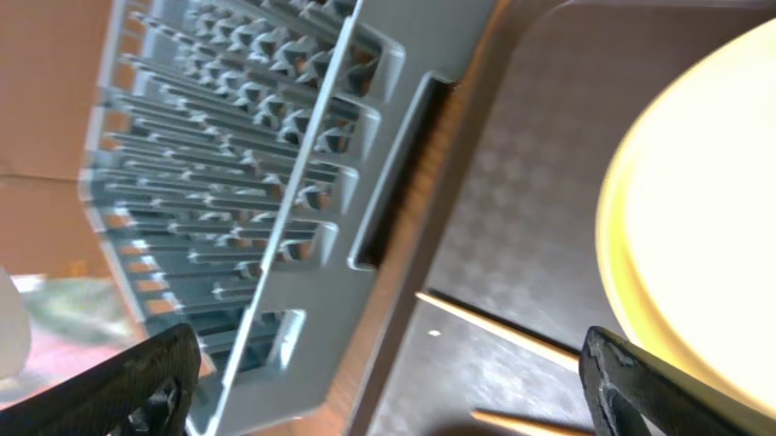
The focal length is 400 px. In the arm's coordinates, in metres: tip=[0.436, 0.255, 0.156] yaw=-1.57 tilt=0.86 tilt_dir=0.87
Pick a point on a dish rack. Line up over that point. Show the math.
Dish rack: at (257, 113)
Going straight down, the gripper lands at: (580, 299)
Gap right in the picture ≈ -0.306 m
Gap up in the picture ≈ 0.170 m
Picture right, in the arm's axes = (cos(yaw), sin(yaw)) = (cos(-1.57), sin(-1.57)) = (0.001, -1.000)
Picture up, in the arm's axes = (-sin(yaw), cos(yaw)) = (1.000, 0.001)
Move = gap right * picture right + gap up * picture up = -0.306 * (0.001, -1.000) + 0.170 * (1.000, 0.001) = (0.170, 0.306) m
Goal = tip + move = (0.436, 0.255) + (0.170, 0.306) = (0.606, 0.561) m
Distance to move = sqrt(0.170^2 + 0.306^2) = 0.350 m
Lined up already (within 0.02 m)? 0.350 >= 0.02, so no
